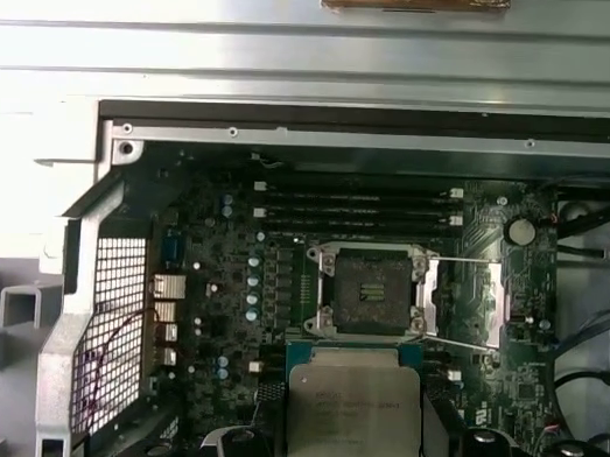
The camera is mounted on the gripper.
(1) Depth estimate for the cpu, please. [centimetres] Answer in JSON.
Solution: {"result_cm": 15.0}
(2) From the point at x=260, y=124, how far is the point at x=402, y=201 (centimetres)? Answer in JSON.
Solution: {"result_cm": 17.3}
